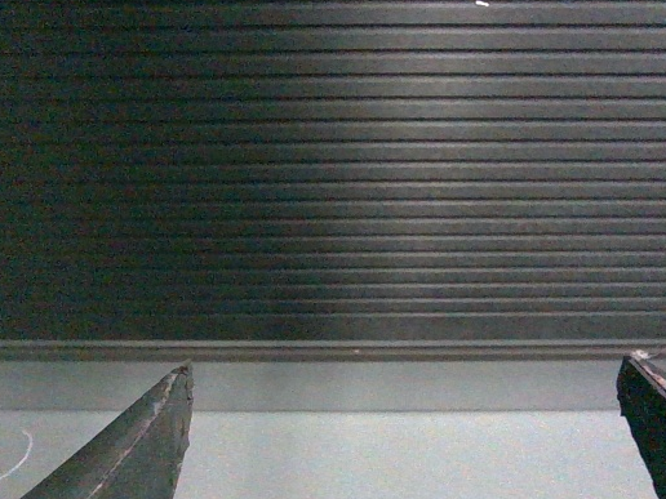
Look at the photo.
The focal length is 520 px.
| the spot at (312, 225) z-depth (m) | 0.60 |
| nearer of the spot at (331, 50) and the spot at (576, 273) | spot at (331, 50) |
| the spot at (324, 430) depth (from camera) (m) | 0.73 |
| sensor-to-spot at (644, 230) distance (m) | 0.59 |
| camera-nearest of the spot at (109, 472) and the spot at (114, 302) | spot at (109, 472) |
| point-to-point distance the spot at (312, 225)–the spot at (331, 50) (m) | 0.19 |
